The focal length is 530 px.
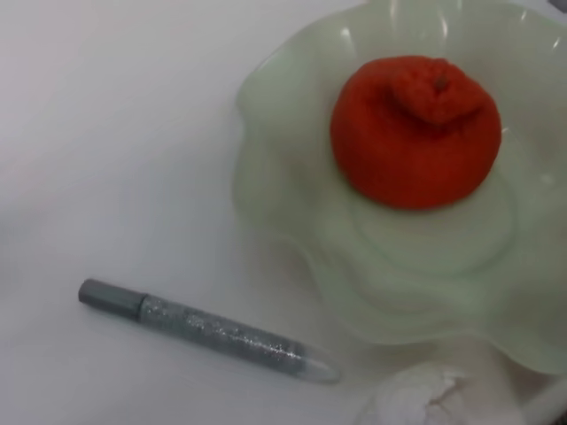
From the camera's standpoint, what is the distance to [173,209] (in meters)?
0.297

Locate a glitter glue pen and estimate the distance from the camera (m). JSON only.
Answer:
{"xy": [205, 328], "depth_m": 0.246}

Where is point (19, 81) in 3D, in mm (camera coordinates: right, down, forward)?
(-178, -88, 356)

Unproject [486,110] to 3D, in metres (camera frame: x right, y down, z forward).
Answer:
(0.096, -0.051, 0.264)

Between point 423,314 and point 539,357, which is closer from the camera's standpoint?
point 539,357

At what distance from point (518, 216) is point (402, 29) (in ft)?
0.405

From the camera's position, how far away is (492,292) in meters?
0.265

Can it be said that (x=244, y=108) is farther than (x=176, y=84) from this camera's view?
No

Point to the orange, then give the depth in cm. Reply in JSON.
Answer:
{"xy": [414, 132], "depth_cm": 26.0}

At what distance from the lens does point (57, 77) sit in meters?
0.358

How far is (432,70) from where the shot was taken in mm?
251

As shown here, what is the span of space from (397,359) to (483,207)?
10.0cm

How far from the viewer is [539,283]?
0.265m

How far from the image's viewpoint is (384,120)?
0.262 meters

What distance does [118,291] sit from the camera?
257 millimetres

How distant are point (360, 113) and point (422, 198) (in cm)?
5.3

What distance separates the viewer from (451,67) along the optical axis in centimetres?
25.5

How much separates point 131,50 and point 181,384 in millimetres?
237

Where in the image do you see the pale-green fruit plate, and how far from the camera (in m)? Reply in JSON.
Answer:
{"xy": [292, 177], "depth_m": 0.282}

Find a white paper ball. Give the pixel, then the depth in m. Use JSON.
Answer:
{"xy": [417, 400], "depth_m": 0.238}
